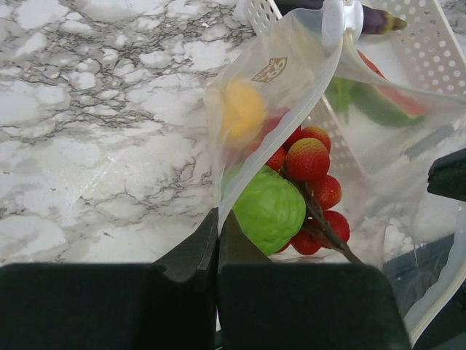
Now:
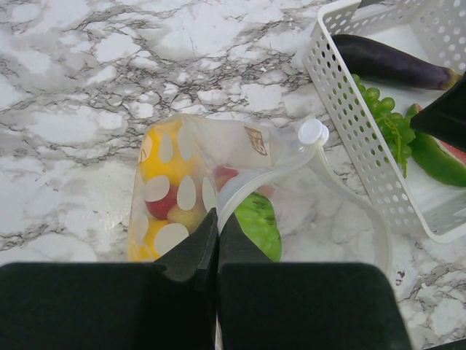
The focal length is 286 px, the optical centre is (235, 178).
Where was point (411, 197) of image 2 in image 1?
[348, 143]
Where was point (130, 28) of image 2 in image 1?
out of view
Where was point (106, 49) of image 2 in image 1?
[30, 13]
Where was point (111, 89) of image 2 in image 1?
[45, 59]
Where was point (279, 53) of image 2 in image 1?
[219, 5]
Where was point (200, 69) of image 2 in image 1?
[138, 30]
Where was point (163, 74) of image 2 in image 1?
[99, 38]
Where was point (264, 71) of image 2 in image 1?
[206, 27]
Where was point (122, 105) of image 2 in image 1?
[61, 76]
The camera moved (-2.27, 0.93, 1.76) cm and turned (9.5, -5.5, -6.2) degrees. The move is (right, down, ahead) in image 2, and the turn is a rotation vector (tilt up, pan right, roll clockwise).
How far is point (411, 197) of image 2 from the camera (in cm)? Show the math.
Same point in image 1: (348, 143)
Lens distortion: small
Corrected for the turn = (348, 143) rotated by (-9.5, 5.5, 6.2) degrees = (381, 204)
Disparity in x = 381 − 411 = -30 px
Pixels from centre = 381 − 235 = 146 px
Depth = (focal length × move right − pixels from centre × move ahead) ÷ disparity = (286 × (-2.27) − 146 × 1.76) ÷ (-30) = (-649.22 − 256.96) ÷ (-30) = -906.18 ÷ (-30) = 30.2 cm
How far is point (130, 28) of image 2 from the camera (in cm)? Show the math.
Same point in image 1: out of view, so can't triangulate
Depth ≈ 38.7 cm
